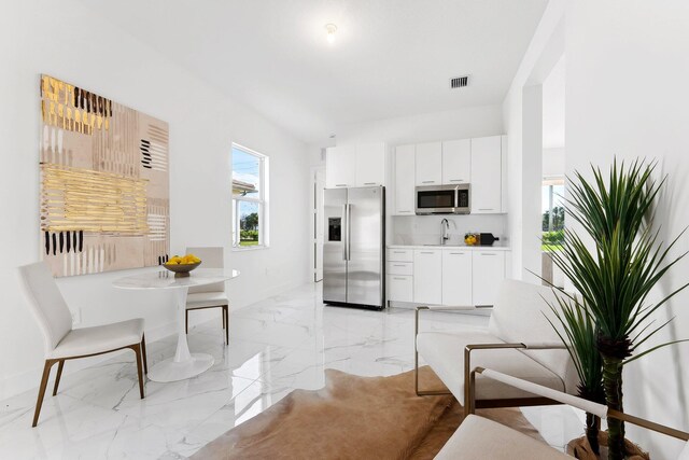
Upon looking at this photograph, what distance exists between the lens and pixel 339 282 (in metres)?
4.87

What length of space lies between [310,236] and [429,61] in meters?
4.17

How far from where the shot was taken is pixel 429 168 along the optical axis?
4.81m

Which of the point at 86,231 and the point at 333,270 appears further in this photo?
the point at 333,270

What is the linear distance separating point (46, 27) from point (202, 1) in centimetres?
116

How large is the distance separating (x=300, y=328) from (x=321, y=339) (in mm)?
480

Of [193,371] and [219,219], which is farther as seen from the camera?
[219,219]

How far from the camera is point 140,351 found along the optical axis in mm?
2209

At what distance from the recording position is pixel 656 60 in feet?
4.14

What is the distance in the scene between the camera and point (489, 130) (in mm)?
4816

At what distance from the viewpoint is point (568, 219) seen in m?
2.21

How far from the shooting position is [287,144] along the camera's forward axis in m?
6.04

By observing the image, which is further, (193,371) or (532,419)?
(193,371)

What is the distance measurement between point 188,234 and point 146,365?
5.15 feet

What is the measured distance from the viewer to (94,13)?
2.76 m

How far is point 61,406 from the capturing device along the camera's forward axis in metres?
2.09

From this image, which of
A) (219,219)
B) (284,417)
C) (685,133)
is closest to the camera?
(685,133)

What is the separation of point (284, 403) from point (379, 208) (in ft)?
10.1

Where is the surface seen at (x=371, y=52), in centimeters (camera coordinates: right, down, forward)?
(29, -185, 336)

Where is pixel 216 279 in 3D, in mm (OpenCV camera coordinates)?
(-994, 386, 2512)

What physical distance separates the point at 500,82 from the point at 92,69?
14.3 ft

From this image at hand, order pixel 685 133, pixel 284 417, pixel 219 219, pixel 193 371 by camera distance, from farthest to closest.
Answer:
pixel 219 219 → pixel 193 371 → pixel 284 417 → pixel 685 133

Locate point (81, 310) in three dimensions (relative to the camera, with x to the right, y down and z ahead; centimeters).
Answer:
(-218, 67, 266)
